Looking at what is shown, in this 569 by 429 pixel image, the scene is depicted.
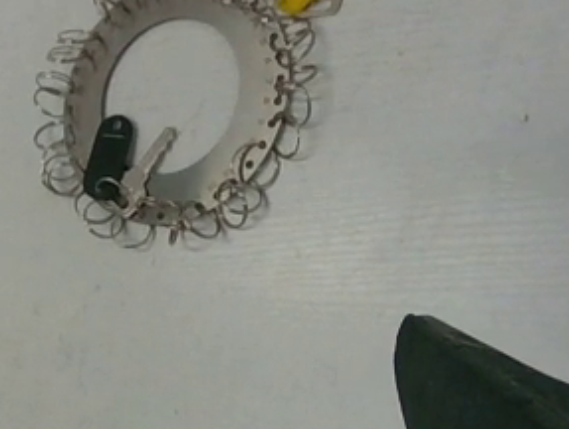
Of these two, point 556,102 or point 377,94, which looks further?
point 377,94

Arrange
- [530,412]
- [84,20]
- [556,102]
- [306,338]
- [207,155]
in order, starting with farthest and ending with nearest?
[84,20] → [207,155] → [306,338] → [556,102] → [530,412]

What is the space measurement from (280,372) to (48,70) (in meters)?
0.227

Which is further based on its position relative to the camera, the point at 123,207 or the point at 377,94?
the point at 123,207

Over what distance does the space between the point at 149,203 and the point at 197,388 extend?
0.099 m

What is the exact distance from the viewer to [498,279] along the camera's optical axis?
13.46 inches

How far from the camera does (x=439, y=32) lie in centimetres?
36.8

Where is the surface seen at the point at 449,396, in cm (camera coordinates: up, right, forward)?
(-2.8, 2.5, 12.5)

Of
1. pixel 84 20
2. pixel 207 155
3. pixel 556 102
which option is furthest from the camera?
pixel 84 20

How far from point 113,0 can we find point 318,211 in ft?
0.585

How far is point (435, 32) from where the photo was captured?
1.209 ft

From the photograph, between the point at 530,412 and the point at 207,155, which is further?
the point at 207,155

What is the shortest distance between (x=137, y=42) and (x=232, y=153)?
0.092 metres

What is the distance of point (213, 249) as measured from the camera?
0.395 m

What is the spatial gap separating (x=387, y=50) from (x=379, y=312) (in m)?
0.122

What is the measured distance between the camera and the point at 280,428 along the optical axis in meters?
0.368

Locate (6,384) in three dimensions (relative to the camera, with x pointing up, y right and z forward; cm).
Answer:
(-9.8, -16.0, 43.3)

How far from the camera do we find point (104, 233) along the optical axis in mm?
422

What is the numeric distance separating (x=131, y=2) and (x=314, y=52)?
0.383 feet

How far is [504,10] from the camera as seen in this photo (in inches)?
14.10

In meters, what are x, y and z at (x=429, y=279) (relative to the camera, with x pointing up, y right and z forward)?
(-0.028, 0.062, 0.353)

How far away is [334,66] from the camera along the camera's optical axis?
1.262 ft

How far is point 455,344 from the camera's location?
0.126 metres
